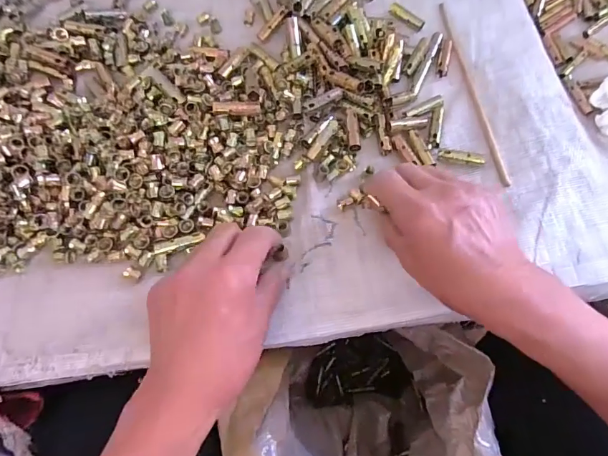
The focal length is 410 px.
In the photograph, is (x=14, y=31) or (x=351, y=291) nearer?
(x=351, y=291)

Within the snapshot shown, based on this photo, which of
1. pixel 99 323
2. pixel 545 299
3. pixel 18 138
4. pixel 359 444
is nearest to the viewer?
pixel 545 299

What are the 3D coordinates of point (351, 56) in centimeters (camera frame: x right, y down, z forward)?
(4.7, -16.5, 38.6)

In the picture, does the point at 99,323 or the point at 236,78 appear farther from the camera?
the point at 236,78

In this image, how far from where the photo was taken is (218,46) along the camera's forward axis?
413 millimetres

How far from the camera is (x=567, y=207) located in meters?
0.324

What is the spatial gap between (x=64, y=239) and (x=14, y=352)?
0.088 metres

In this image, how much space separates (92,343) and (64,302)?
1.71 inches

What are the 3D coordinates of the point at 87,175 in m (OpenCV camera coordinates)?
(-0.177, -0.044, 0.349)

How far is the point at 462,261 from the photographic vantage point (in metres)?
0.306

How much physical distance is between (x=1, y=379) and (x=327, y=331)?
0.765 ft

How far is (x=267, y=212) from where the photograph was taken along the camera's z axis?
13.52 inches

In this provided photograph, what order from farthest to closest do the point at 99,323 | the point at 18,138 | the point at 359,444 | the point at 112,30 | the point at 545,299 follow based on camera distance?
1. the point at 359,444
2. the point at 112,30
3. the point at 18,138
4. the point at 99,323
5. the point at 545,299

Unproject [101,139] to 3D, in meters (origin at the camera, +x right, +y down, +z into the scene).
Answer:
(-0.168, -0.074, 0.352)

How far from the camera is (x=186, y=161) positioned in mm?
350

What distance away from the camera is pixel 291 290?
0.325 m

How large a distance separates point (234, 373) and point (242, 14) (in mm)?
363

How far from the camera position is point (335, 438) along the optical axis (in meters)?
0.503

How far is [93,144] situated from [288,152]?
0.530 feet

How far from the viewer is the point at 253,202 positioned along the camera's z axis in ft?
1.135

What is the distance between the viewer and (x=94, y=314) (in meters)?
0.322

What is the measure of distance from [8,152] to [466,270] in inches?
14.99

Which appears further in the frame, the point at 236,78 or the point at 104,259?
the point at 236,78
